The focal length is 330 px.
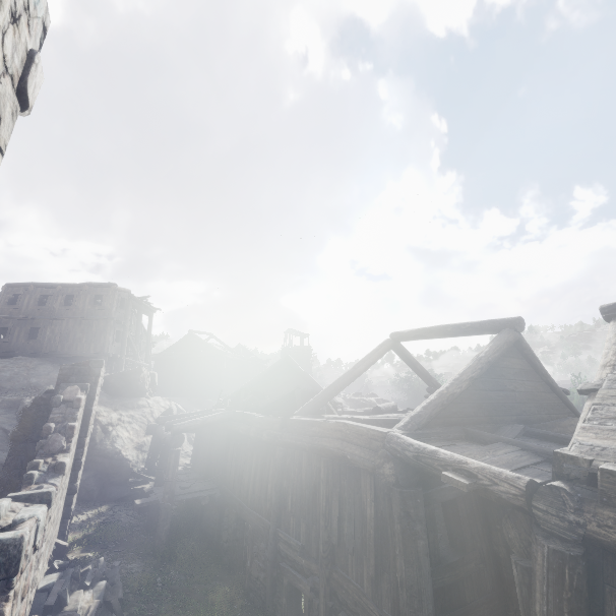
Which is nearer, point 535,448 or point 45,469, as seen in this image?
point 535,448

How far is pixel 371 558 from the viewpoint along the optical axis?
604 centimetres

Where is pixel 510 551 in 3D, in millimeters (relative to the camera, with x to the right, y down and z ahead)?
(3994, 4789, 6503)

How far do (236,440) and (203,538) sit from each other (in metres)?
4.30

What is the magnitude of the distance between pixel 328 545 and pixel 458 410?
4156mm

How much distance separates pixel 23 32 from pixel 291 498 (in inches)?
385

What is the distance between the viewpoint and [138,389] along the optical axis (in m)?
21.2

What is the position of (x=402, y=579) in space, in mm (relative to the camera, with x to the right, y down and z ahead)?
(1542, 4456, 5412)

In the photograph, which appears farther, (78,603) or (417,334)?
(417,334)

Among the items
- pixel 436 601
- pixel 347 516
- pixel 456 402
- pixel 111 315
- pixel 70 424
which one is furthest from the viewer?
pixel 111 315

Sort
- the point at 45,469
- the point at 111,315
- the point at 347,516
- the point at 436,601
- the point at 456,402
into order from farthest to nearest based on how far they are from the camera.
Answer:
1. the point at 111,315
2. the point at 45,469
3. the point at 456,402
4. the point at 347,516
5. the point at 436,601

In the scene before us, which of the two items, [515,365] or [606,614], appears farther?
[515,365]

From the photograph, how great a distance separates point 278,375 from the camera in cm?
2052

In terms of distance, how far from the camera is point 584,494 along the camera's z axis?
150 inches

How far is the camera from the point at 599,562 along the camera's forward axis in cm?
359

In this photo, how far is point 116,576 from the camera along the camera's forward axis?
31.2 feet

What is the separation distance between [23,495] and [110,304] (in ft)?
72.2

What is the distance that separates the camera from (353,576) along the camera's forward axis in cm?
648

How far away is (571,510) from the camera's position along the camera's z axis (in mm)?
3773

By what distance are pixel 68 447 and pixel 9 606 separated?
7270 millimetres

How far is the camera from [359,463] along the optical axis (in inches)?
268

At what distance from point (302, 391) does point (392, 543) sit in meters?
6.40

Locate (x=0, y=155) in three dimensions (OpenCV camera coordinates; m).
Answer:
(-1.65, -0.82, 1.72)
